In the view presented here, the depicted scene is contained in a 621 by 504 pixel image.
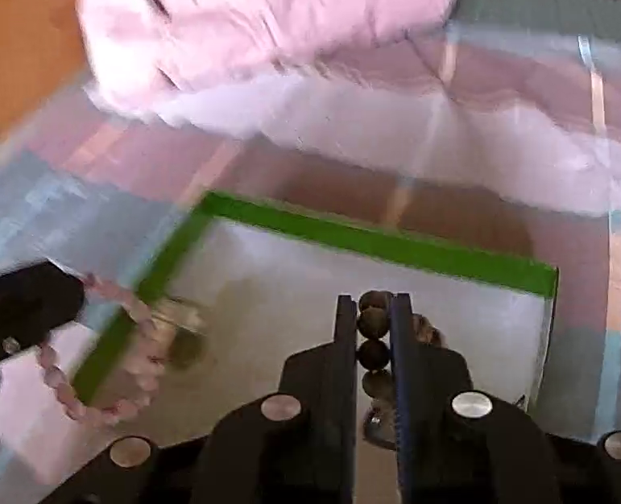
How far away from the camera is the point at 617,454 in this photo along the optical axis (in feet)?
0.200

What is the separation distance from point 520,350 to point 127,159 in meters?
0.463

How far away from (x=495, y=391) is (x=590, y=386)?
7.2 cm

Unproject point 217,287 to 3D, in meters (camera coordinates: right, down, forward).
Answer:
(-0.079, 0.030, 0.413)

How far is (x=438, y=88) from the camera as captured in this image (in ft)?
1.841

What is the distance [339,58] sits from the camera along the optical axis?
0.639m

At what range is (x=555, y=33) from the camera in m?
0.620

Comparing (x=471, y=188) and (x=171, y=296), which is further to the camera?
(x=471, y=188)

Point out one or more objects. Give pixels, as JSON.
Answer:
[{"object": "dark brown bead bracelet", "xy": [374, 328]}]

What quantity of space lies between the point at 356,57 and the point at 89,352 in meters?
0.515

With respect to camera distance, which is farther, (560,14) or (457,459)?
(560,14)

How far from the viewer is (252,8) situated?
589mm

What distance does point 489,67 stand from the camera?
1.910 feet

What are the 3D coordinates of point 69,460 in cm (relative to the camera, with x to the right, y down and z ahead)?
(-18.5, 16.2, 32.1)

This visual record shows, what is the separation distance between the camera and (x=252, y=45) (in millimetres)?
599

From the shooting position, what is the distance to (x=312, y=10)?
0.593 meters

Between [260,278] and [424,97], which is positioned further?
[424,97]

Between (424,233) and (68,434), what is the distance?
0.342 meters
